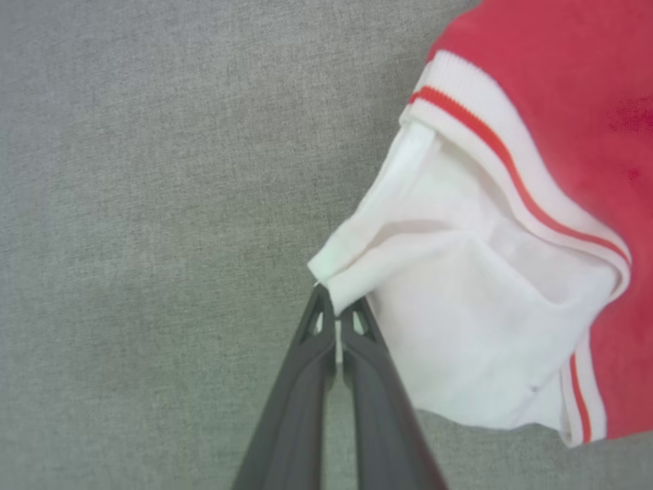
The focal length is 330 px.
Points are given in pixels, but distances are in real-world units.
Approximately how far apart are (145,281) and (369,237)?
11.3 cm

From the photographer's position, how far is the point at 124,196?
0.166m

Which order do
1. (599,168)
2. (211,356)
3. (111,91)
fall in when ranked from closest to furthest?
(599,168) < (211,356) < (111,91)

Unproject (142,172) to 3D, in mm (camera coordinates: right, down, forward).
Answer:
(-89, -35, 166)

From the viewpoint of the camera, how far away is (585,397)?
0.115m

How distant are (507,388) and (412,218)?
6.4 cm

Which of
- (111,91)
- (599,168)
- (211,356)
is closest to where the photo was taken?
(599,168)

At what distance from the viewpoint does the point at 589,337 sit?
0.117 meters

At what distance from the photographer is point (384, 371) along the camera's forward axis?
70 mm

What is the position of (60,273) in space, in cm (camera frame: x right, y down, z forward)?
(-13.2, 1.4, 16.8)

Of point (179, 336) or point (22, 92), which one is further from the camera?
point (22, 92)

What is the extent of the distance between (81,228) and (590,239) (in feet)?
0.725

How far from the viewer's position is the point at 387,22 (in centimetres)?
15.8

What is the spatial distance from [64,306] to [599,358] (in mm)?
237

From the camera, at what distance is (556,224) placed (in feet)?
0.365

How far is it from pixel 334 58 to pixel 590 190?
4.82 inches

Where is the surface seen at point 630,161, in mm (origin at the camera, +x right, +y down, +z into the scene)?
(116, -32, 119)

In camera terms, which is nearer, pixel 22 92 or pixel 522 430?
pixel 522 430

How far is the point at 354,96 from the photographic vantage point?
0.153 m

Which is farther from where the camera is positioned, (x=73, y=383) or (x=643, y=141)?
(x=73, y=383)

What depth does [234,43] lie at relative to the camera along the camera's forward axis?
0.170m

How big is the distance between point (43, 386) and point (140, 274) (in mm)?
76

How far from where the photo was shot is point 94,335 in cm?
15.8
